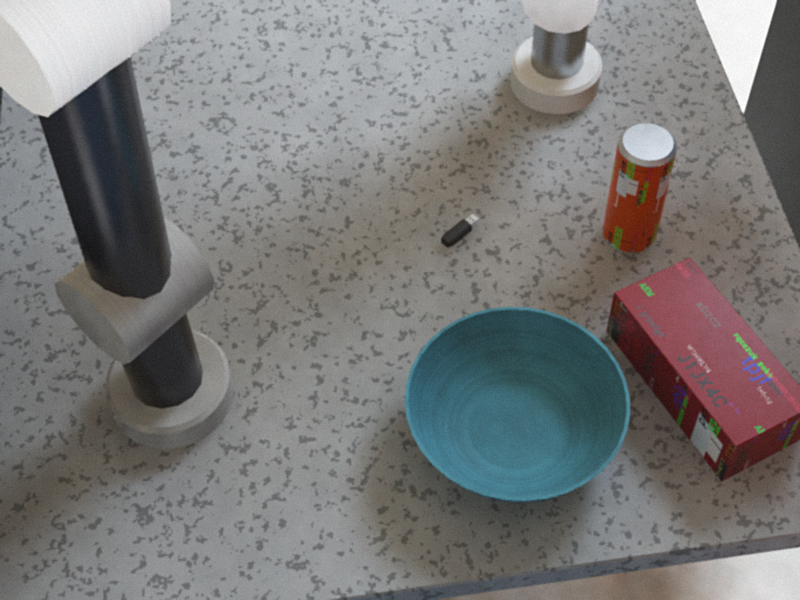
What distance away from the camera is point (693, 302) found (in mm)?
1078

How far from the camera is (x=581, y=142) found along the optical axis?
1.276 meters

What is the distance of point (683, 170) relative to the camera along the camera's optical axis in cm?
125.0

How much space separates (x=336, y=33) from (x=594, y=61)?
0.296 metres

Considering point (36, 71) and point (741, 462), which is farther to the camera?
point (741, 462)

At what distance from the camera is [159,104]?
1.324 metres

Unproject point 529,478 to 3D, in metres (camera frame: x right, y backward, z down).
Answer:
(0.111, -1.045, 0.153)

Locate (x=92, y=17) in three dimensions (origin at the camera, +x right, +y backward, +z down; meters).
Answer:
(-0.173, -0.683, -0.159)

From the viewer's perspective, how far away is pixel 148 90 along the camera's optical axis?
1.337m

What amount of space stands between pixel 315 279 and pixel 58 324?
248 mm

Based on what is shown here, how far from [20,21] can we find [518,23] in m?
0.816

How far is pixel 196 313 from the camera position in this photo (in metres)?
1.161

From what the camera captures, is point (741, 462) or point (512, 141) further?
point (512, 141)

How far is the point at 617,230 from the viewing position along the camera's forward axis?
1167 mm

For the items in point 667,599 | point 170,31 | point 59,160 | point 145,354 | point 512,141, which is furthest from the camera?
point 667,599

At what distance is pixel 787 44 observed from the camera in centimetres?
176.8

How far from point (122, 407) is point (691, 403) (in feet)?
1.612
